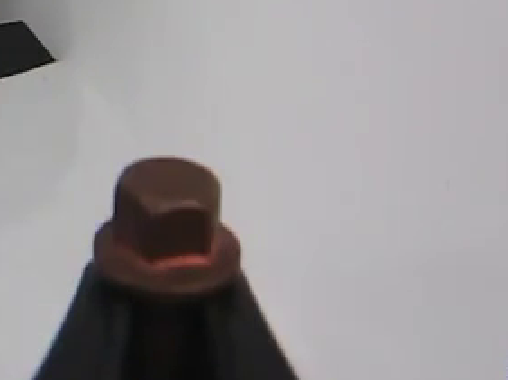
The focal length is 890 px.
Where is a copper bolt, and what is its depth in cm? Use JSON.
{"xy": [166, 244], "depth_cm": 9.7}
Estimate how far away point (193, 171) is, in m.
0.10
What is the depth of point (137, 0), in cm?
61.0
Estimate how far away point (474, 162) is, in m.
0.50
